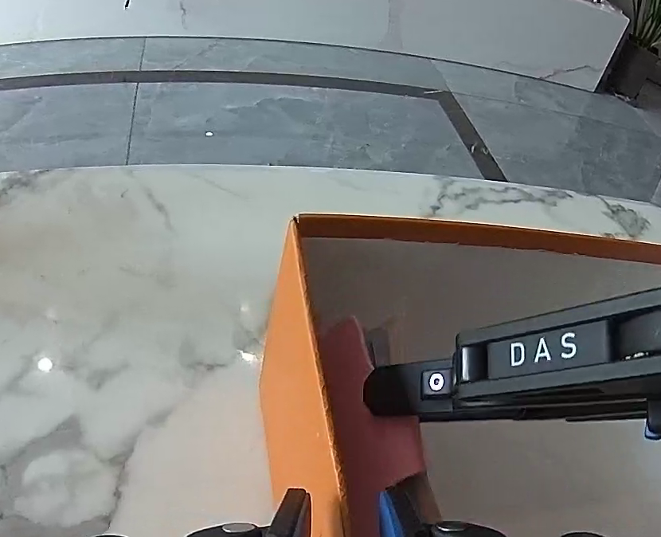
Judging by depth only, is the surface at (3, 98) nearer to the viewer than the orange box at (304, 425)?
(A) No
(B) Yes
(A) No
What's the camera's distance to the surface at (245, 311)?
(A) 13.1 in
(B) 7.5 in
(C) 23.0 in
(A) 13.1 in
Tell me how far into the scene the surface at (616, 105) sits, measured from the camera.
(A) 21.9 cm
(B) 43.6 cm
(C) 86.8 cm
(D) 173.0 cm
(D) 173.0 cm
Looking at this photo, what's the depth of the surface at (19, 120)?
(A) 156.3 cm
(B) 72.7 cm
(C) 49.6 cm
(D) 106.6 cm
(D) 106.6 cm
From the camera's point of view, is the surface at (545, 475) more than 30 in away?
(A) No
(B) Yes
(A) No
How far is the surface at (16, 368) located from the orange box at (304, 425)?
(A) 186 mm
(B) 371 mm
(A) 186 mm
